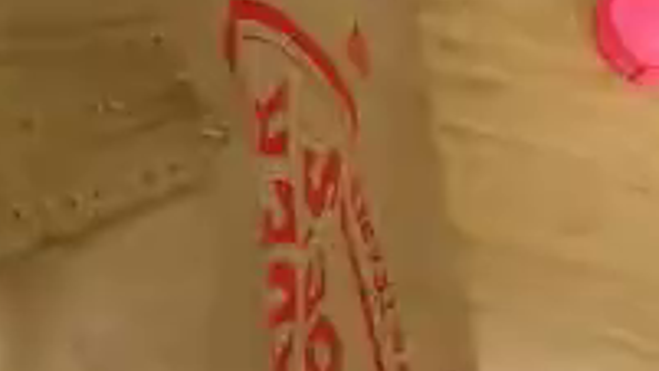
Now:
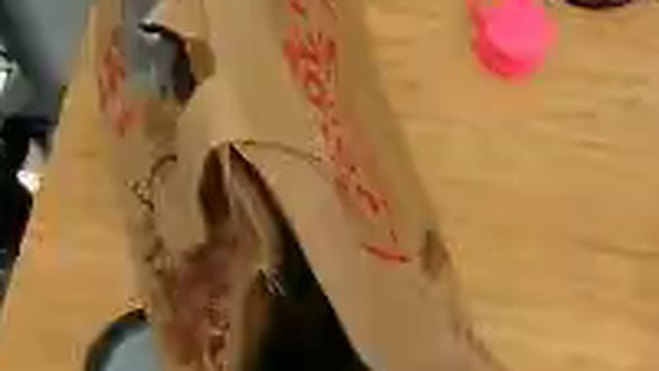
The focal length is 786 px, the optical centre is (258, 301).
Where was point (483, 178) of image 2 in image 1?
[563, 250]
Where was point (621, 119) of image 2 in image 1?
out of view
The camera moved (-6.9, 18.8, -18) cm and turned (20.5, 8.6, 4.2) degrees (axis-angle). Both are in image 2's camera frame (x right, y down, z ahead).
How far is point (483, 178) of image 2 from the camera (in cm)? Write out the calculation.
In image 1: (563, 250)
Lens distortion: small
Corrected for the turn = (563, 250) rotated by (-20.5, -8.6, -4.2) degrees = (447, 516)
Parallax in y = 516 - 178 = 338 px
Pixels from centre = 516 - 301 = 215 px
Depth = (focal length * move down - pixels from centre * move ahead) / parallax = (786 * 18.8 - 215 * (-18)) / 338 = (14776.8 - (-3870)) / 338 = 18646.8 / 338 = 55.2 cm
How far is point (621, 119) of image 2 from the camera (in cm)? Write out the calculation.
In image 1: out of view, so can't triangulate
Depth by eye ≈ 56.6 cm
